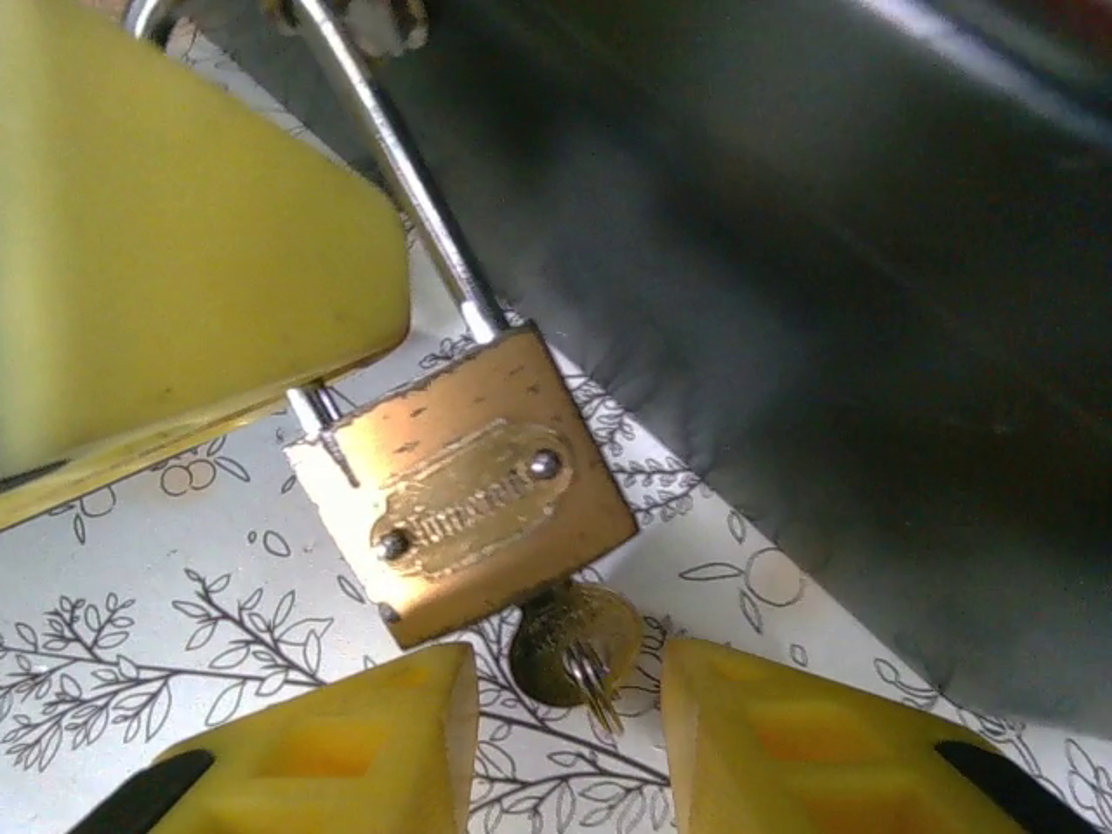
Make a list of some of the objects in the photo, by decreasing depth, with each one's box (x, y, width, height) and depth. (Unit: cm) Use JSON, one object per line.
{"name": "brass padlock", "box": [287, 325, 349, 323], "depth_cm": 6.9}
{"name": "black leather object", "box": [195, 0, 917, 735], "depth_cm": 5.0}
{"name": "yellow plastic object", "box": [0, 0, 408, 528], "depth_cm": 5.0}

